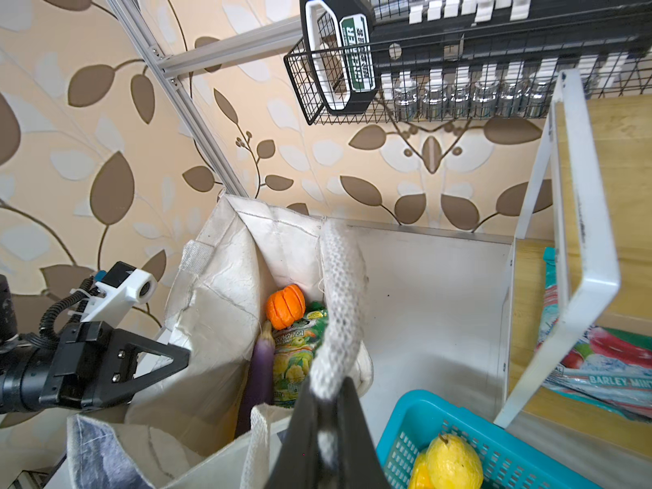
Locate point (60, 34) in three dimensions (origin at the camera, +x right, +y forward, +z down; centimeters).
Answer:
(-49.4, 50.5, -36.6)

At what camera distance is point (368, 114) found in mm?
347

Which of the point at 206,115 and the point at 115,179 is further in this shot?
the point at 206,115

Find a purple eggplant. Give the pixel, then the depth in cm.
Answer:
(259, 377), 39.2 cm

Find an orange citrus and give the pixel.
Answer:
(285, 306)

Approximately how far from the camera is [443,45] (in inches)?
9.99

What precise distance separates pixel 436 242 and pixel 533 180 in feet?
1.005

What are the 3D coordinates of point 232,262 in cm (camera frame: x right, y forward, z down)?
(-13.4, 39.7, 2.4)

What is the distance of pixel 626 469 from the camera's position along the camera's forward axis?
1.038 feet

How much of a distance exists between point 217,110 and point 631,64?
721 millimetres

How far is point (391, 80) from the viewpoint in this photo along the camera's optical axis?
30.1cm

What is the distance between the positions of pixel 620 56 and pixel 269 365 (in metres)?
0.475

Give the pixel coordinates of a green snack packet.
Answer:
(293, 360)

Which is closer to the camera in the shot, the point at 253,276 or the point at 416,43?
the point at 416,43

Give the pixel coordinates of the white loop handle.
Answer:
(344, 296)

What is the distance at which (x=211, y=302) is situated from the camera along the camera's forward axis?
38.0 cm

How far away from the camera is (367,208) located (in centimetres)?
69.5

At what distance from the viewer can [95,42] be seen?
1.800 feet

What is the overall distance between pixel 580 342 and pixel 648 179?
0.468 feet

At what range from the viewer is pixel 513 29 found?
22.1cm
